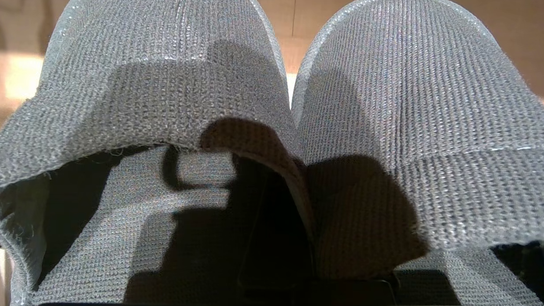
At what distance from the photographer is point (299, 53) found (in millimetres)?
519

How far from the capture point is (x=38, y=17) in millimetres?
515

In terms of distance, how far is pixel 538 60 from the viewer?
0.523m

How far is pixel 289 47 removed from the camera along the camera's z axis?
52.1 centimetres

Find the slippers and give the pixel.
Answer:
(389, 91)

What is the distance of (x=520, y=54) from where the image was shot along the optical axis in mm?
522

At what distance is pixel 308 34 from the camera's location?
1.702 ft

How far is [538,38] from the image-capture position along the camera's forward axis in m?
0.520
